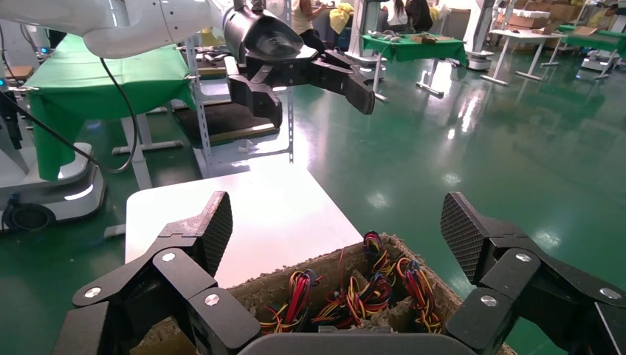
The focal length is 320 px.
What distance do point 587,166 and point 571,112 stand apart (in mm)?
1474

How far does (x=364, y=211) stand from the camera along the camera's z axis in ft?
6.690

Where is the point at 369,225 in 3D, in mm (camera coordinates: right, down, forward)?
(326, 266, 1941)

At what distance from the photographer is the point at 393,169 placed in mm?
2486

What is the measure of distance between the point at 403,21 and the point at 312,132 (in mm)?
4235

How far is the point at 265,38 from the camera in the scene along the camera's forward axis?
14.08 inches

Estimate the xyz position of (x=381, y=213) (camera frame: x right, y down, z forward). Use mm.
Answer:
(417, 204, 2039)

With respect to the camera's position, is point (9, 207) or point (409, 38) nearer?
point (9, 207)

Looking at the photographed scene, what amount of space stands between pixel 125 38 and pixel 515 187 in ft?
8.639

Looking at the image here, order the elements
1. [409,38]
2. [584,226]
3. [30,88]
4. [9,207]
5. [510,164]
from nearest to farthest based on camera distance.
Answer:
[30,88] → [9,207] → [584,226] → [510,164] → [409,38]

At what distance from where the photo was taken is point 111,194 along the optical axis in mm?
1999

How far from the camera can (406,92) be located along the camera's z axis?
159.78 inches

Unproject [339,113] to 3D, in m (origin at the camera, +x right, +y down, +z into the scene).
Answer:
(0.259, -0.709, 3.394)

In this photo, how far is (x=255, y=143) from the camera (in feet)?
6.152

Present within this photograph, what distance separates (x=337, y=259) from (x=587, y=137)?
12.869 ft

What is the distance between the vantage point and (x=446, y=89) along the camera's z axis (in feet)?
13.957

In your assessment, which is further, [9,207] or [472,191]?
[472,191]

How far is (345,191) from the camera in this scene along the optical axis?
7.304ft

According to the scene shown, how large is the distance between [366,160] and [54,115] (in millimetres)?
1962

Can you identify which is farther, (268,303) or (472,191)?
(472,191)

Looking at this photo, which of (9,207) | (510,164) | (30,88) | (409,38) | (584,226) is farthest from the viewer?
(409,38)

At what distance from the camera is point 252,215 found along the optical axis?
3.065ft

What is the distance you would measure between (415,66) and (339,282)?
5.343m
